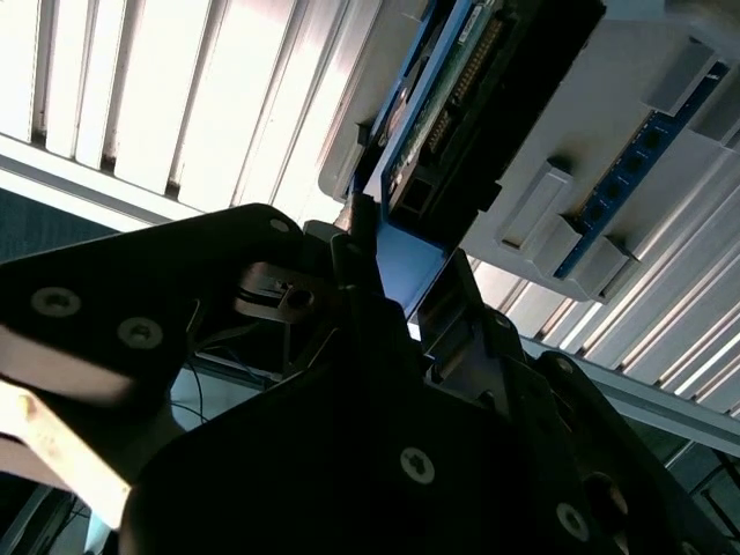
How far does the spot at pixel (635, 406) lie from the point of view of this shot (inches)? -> 15.0
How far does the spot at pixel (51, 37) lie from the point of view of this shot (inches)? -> 9.4
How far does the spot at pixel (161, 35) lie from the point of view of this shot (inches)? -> 9.4
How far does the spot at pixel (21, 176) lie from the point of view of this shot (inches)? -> 11.0
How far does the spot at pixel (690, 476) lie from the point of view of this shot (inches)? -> 60.0
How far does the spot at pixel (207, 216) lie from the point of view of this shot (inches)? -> 3.9
